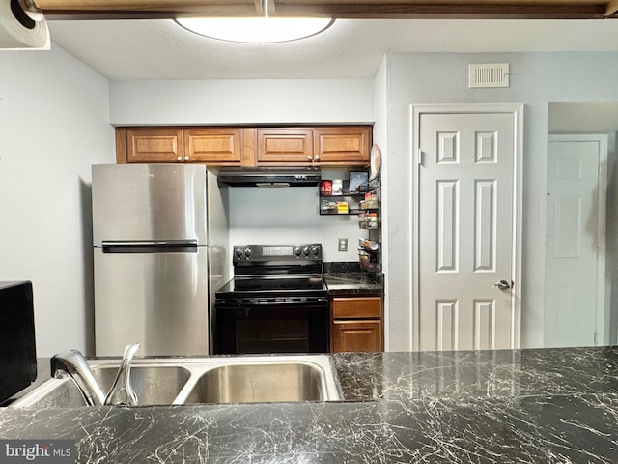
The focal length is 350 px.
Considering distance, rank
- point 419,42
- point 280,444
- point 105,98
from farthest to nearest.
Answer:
point 105,98 > point 419,42 > point 280,444

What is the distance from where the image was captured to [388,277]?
7.77 ft

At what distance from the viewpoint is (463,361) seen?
119 cm

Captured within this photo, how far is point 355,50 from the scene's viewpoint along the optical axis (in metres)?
2.26

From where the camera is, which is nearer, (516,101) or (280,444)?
(280,444)

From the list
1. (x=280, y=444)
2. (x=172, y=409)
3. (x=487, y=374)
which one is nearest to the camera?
(x=280, y=444)

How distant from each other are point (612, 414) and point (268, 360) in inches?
36.9

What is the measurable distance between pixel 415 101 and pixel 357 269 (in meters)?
1.51

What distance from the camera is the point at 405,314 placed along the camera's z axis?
2.37 metres

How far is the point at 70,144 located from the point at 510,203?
291 centimetres

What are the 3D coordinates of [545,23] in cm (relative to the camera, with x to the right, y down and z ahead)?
(131, -115, 195)

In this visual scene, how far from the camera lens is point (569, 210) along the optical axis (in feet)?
10.2

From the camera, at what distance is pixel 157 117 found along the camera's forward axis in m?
2.73

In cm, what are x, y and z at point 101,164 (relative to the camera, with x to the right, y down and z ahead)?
(-146, -47, 249)

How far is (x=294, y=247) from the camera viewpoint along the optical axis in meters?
3.12

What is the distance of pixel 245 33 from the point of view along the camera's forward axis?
1.85m

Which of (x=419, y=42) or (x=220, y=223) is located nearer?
(x=419, y=42)

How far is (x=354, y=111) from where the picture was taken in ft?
9.05

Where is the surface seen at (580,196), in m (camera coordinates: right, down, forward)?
(2.39, -0.31, 3.10)

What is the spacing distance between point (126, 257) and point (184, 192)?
593 millimetres

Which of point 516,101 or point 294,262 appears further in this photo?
point 294,262

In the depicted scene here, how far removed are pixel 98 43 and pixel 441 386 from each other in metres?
2.57

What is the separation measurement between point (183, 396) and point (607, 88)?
3.07m
